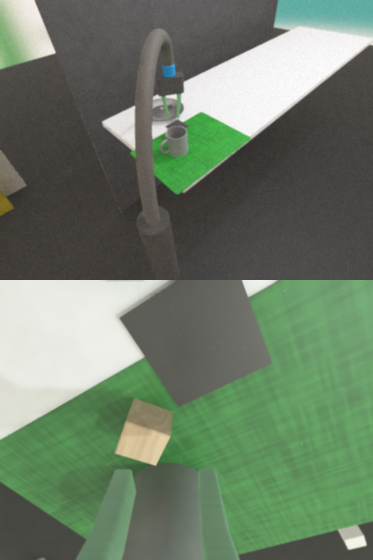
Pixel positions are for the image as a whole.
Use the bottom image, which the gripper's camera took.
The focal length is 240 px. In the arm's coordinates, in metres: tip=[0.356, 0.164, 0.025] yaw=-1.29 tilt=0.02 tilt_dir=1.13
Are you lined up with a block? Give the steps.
Block: at (145, 432)
Going straight down, the gripper lands at: (174, 399)
Gap right in the image ≈ -0.018 m
Gap up in the image ≈ -0.007 m
Image right, in the arm's axes = (cos(yaw), sin(yaw)) = (cos(-1.29), sin(-1.29)) = (0.277, -0.961)
Image up, in the arm's axes = (-sin(yaw), cos(yaw)) = (0.961, 0.277)
Move = gap right × image right + gap up × image up = -0.018 × (0.277, -0.961) + (-0.007) × (0.961, 0.277) = (-0.012, 0.015) m
New position = tip + move = (0.356, 0.164) + (-0.012, 0.015) = (0.344, 0.179) m
Distance to move = √((-0.012)² + 0.015²) = 0.019 m
Lined up (within 0.02 m)? 0.019 < 0.02, so yes
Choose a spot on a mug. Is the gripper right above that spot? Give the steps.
Mug: at (164, 515)
Going straight down, the gripper lands at: (174, 399)
Gap right in the image ≈ -0.006 m
Gap up in the image ≈ -0.065 m
Image right, in the arm's axes = (cos(yaw), sin(yaw)) = (cos(-1.29), sin(-1.29)) = (0.277, -0.961)
Image up, in the arm's axes = (-sin(yaw), cos(yaw)) = (0.961, 0.277)
Move = gap right × image right + gap up × image up = -0.006 × (0.277, -0.961) + (-0.065) × (0.961, 0.277) = (-0.064, -0.012) m
New position = tip + move = (0.356, 0.164) + (-0.064, -0.012) = (0.292, 0.152) m
Distance to move = √((-0.064)² + (-0.012)²) = 0.065 m
Lined up (within 0.02 m)? 0.065 ≥ 0.02, so no
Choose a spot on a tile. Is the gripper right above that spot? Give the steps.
Tile: at (198, 336)
Going straight down, the gripper lands at: (174, 399)
Gap right in the image ≈ 0.016 m
Gap up in the image ≈ 0.046 m
Image right, in the arm's axes = (cos(yaw), sin(yaw)) = (cos(-1.29), sin(-1.29)) = (0.277, -0.961)
Image up, in the arm's axes = (-sin(yaw), cos(yaw)) = (0.961, 0.277)
Move = gap right × image right + gap up × image up = 0.016 × (0.277, -0.961) + 0.046 × (0.961, 0.277) = (0.049, -0.003) m
New position = tip + move = (0.356, 0.164) + (0.049, -0.003) = (0.405, 0.161) m
Distance to move = √(0.049² + (-0.003)²) = 0.049 m
Lined up (within 0.02 m)? 0.049 ≥ 0.02, so no
